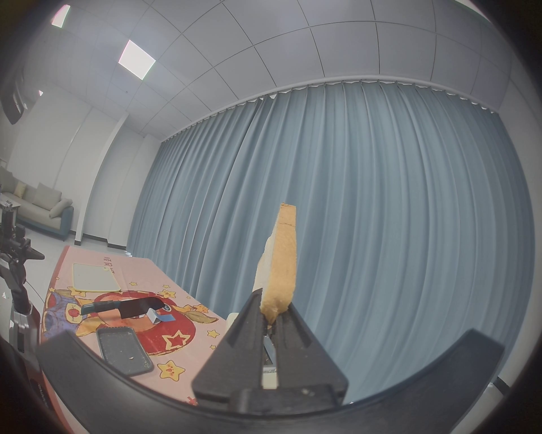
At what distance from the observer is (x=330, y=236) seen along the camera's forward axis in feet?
2.908

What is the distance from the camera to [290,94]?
1.376 m

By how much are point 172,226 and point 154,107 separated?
2.383 meters

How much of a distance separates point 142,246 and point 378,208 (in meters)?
3.227

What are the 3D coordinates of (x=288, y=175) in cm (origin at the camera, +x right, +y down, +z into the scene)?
(13.1, -32.0, 110.1)

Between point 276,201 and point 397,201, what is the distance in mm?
841

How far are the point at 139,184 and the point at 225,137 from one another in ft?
9.181

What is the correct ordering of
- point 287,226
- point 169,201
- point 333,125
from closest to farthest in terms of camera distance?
1. point 287,226
2. point 333,125
3. point 169,201

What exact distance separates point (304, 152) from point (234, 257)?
1037 mm

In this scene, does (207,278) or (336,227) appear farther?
(207,278)

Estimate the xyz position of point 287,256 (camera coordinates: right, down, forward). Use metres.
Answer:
(0.008, 0.020, 0.074)

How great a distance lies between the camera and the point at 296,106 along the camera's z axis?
1315 millimetres

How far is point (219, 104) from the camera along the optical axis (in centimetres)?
186.0

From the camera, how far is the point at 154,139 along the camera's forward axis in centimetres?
285.9

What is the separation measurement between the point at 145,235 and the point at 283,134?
2.644m

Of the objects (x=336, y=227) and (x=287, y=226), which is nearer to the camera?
(x=287, y=226)

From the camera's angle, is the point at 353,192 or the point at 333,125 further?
the point at 333,125

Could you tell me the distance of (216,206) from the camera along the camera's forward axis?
1.323 metres

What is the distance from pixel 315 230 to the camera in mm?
943

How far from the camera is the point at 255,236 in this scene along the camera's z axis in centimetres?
109.0

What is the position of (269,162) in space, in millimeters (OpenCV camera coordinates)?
(-13, -467, 1204)

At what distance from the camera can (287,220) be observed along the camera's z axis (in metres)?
0.095

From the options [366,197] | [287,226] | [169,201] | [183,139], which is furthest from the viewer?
[183,139]
